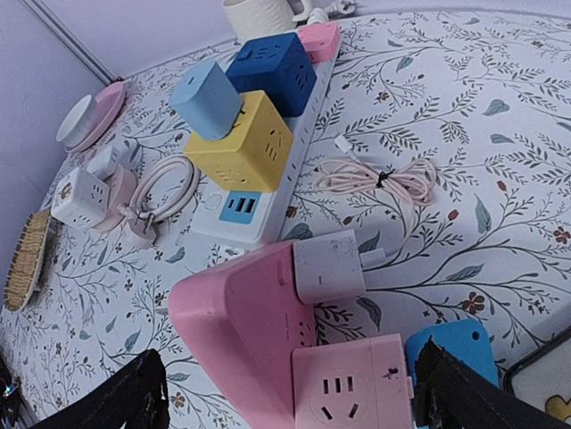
> Tell me how far it is between the power strip at x=272, y=219 and point x=382, y=76. (Unit: centimeters) Format: JSON
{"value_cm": 20.2}
> Tell me how far it is between point x=159, y=189 and point x=344, y=68. (Unit: centimeters) Format: JSON
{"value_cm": 27.3}
> Tell me how far it is between point x=477, y=164 and point x=308, y=259. (Unit: centimeters) Format: JSON
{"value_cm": 16.1}
> Tell me how far it is between point x=359, y=230 and point x=527, y=91. (Unit: centimeters) Format: JSON
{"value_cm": 22.8}
> Is it the case that point x=527, y=91 lies farther from the camera than point x=382, y=76? Format: JSON
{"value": false}
> What depth does the camera see the power strip at x=272, y=219 at? (Unit: centimeters) Format: JSON
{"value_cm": 24.6}
> depth of point x=159, y=189
(Unit: centimeters) Format: JSON
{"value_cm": 36.3}
> Is it point x=477, y=164 or point x=344, y=68 that's farther from the camera? Format: JSON
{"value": "point x=344, y=68"}
